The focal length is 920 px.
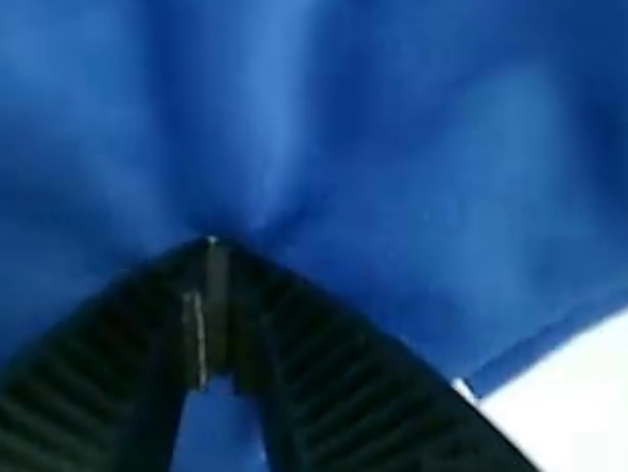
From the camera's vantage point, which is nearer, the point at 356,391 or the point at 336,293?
the point at 356,391

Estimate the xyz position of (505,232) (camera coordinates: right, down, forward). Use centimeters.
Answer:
(2.6, -0.1, 12.6)

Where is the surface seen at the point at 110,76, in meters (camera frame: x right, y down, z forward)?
(-0.026, -0.020, 0.114)

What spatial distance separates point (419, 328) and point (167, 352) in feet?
0.124

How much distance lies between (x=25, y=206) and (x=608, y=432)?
9.0 cm

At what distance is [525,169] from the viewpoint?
0.124 meters

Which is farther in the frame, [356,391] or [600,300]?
[600,300]

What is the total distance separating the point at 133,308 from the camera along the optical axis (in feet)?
0.364

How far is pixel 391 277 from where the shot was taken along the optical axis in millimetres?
127

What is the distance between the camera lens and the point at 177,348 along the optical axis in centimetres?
11.3

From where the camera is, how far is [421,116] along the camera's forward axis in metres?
0.122

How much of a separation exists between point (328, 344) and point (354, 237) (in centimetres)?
2.4

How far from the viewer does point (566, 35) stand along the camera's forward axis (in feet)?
0.390

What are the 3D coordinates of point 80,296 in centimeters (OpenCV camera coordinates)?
(-3.2, 0.8, 12.5)

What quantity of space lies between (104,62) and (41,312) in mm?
36

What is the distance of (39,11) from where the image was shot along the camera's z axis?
11.1cm

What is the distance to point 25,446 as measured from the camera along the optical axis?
9.1 centimetres

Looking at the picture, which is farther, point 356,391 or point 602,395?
point 602,395

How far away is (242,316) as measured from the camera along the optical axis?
0.114 meters

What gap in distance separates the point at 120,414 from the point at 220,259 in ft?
0.100

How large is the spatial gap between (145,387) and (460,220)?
0.160ft
